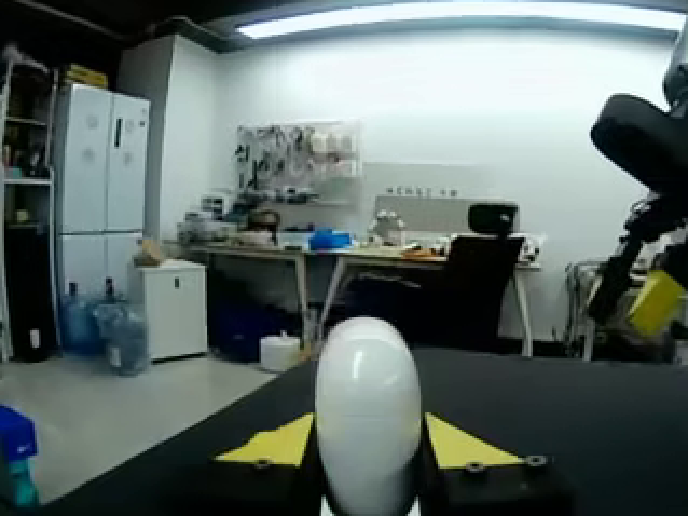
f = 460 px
How much is the distance from the surface at column 313, row 16 to the surface at column 205, row 33? Use metres. Digits only.

1.21

From the camera's point of view, is the surface at column 63, row 424 more than 4 m away? Return a boolean.

false

how far is it the surface at column 300, row 294 to the surface at column 354, row 493
Use metres. Digits only.

3.01

